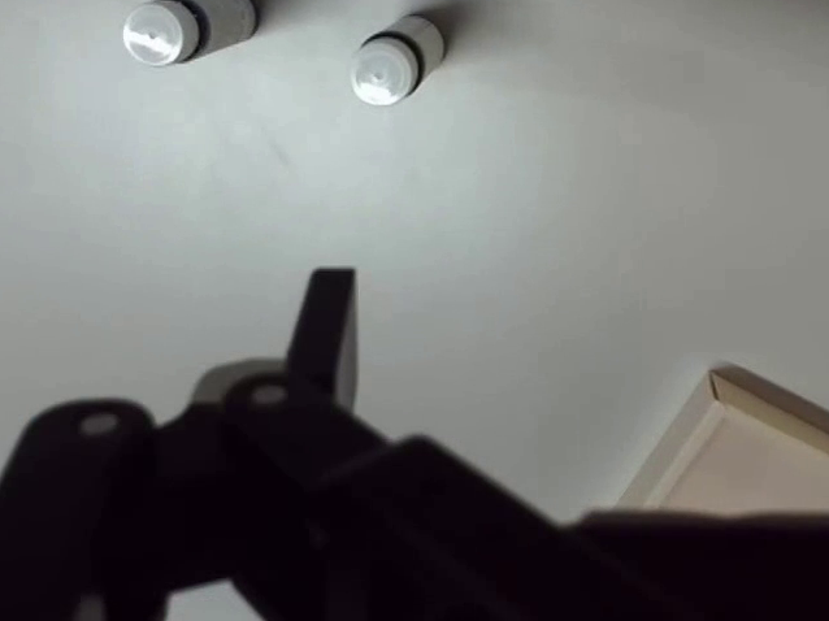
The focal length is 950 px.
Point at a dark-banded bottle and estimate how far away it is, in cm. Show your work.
Location: (413, 47)
Endpoints: (377, 32), (415, 89)
Size in pixels = sqrt((415 - 377)^2 + (89 - 32)^2) = 69 px
Actual size: about 2.4 cm
Depth = focal length * actual size / size in pixels = 950 * 2.4 / 69 = 33.0 cm
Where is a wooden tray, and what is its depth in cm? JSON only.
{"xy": [811, 430], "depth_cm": 39.6}
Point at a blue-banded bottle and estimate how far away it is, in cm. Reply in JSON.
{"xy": [215, 21], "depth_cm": 34.1}
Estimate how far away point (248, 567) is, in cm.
11.7
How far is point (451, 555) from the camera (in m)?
0.08
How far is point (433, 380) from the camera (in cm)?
42.6
